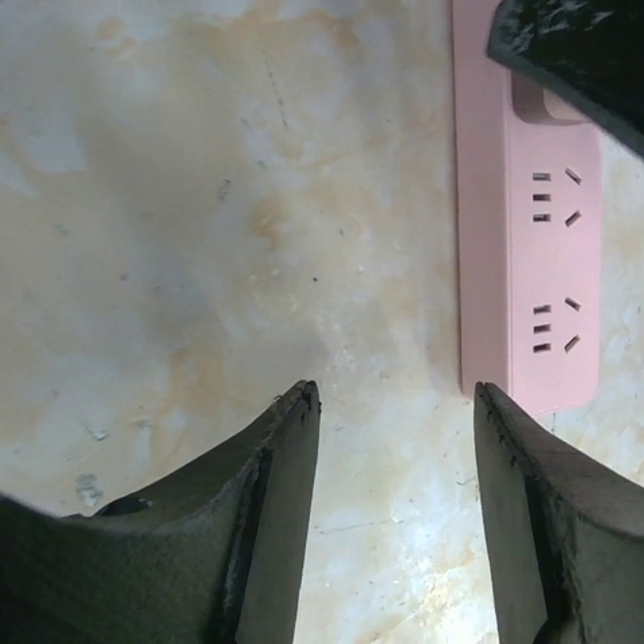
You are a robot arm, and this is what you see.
Is the long pink power strip less than 4 cm away from the gripper tips or not?
no
